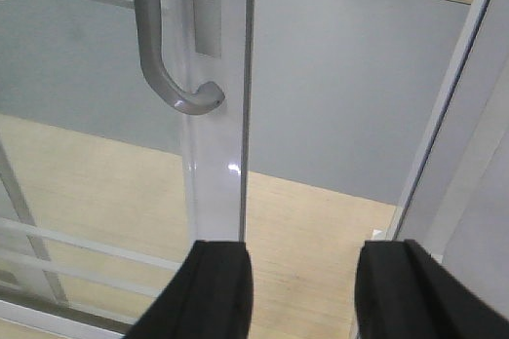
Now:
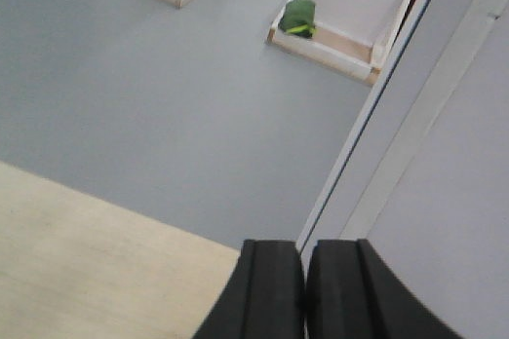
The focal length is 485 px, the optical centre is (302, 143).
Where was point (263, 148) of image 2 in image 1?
[352, 88]
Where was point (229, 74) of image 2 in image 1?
[306, 18]
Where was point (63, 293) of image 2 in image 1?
hidden
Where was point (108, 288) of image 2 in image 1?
hidden
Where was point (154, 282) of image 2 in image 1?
[268, 232]
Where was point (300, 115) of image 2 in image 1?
[385, 48]
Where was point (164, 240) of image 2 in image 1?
[270, 191]
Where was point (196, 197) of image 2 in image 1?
[294, 146]
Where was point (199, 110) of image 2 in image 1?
[282, 60]
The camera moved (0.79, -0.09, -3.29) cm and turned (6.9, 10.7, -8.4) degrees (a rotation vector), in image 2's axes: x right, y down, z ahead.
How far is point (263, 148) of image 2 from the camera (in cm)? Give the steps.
In image 1: (352, 88)
Lens distortion: small
With the camera's turn undone = (352, 88) rotated by (-6.9, -10.7, 8.4) degrees = (265, 148)
Shift in x = 265 - 263 = 2 px, too small to triangulate
Estimated depth ≈ 202.8 cm
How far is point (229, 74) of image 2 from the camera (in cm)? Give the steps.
In image 1: (306, 18)
Lens distortion: small
With the camera's turn undone = (306, 18) rotated by (-6.9, -10.7, 8.4) degrees = (230, 73)
Shift in x = 230 - 229 = 1 px, too small to triangulate
Estimated depth ≈ 243.6 cm
